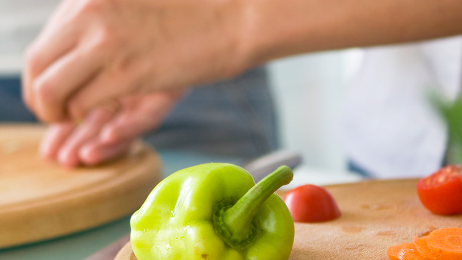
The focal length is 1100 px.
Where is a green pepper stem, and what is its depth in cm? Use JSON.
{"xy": [253, 202], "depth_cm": 55.0}
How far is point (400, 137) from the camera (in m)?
0.884
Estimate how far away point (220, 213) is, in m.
0.561
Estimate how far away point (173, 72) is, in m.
0.754
